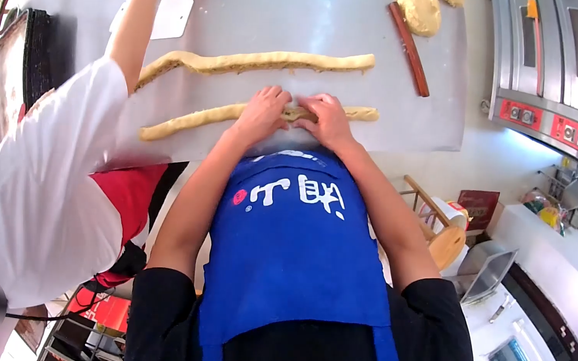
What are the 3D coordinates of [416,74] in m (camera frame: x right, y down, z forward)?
(0.347, -0.292, 0.535)

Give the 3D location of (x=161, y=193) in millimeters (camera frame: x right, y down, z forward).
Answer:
(-462, 44, 774)

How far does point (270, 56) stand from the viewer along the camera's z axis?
49.0 centimetres

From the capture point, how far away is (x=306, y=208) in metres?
0.35

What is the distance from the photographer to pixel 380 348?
0.570ft

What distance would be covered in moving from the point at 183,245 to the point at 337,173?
31.9cm

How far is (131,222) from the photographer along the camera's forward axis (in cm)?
48.6

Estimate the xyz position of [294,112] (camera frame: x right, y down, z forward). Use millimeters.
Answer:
(14, -159, 540)

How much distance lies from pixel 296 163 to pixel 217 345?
0.36 metres

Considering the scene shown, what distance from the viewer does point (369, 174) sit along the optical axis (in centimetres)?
46.1

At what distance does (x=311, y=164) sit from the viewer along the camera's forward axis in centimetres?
47.0

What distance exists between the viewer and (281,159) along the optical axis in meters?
0.49

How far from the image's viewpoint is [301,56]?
501 millimetres

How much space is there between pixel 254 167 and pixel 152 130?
0.28 m

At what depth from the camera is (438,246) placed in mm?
941
